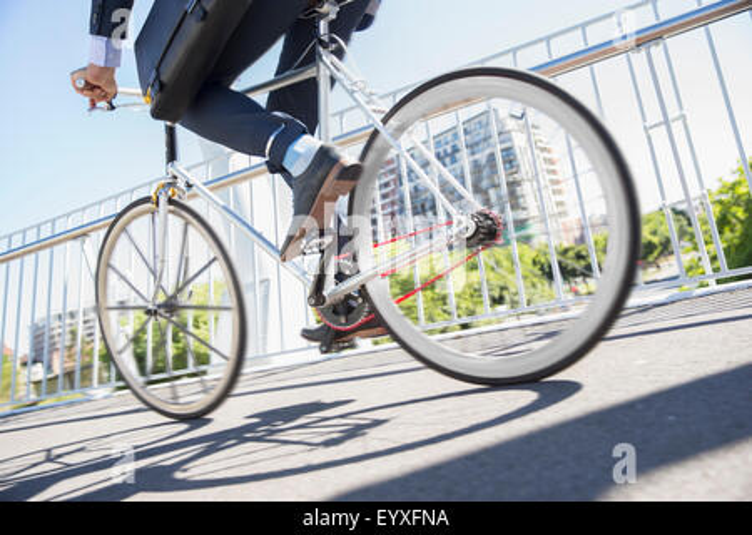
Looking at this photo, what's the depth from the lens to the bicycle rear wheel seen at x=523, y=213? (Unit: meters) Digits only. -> 1.284
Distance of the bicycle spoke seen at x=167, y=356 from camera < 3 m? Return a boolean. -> True
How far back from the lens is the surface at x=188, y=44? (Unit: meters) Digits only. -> 1.160
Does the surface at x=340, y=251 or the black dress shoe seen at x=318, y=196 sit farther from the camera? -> surface at x=340, y=251
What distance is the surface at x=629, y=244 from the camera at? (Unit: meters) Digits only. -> 0.919
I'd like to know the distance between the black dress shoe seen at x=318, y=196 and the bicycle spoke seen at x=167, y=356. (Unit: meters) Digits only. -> 0.899
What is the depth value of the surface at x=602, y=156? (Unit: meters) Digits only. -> 0.946
